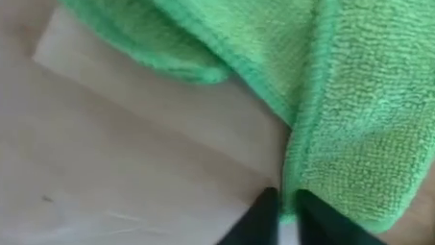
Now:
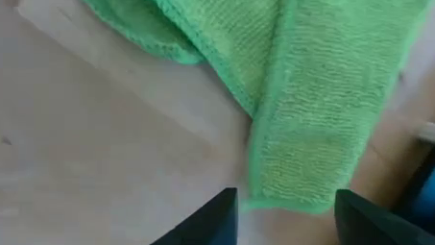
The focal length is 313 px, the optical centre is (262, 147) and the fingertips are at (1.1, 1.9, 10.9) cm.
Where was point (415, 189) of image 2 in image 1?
out of view
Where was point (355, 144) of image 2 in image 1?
[419, 148]
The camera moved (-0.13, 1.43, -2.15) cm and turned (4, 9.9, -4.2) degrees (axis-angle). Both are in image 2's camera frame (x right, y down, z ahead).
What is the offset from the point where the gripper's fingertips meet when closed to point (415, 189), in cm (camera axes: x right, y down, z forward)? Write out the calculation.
Same point in image 1: out of view, so can't triangulate
Depth ≈ 16.8 cm
Right of the camera = (x − centre x) × depth / focal length = (415 − 262) × 16.8 / 313 = 8.2 cm
Down from the camera = (y − centre y) × depth / focal length = (189 − 147) × 16.8 / 313 = 2.3 cm
From the fingertips = (right, down, depth) − fingertips = (8.2, 2.3, 16.8) − (1.1, 1.9, 10.9) = (7.1, 0.4, 5.9) cm
Would the fingertips close on that exact spot? no
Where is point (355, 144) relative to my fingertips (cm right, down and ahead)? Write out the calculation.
Same point in image 1: (419, 148)
Lens distortion: small
Corrected for the turn = (419, 148) rotated by (-4, -9.9, 4.2) degrees = (355, 178)
Parallax in y = 178 − 144 = 34 px
Pixels from centre = 178 − 147 = 31 px
Depth = (focal length × move down − pixels from centre × move ahead) / parallax = (313 × 1.43 − 31 × (-2.15)) / 34 = (447.59 − (-66.65)) / 34 = 514.24 / 34 = 15.1 cm
Right of the camera = (x − centre x) × depth / focal length = (355 − 262) × 15.1 / 313 = 4.5 cm
Down from the camera = (y − centre y) × depth / focal length = (144 − 147) × 15.1 / 313 = -0.1 cm
From the fingertips = (right, down, depth) − fingertips = (4.5, -0.1, 15.1) − (1.1, 1.9, 10.9) = (3.4, -2.0, 4.2) cm
Would the fingertips close on that exact spot? no
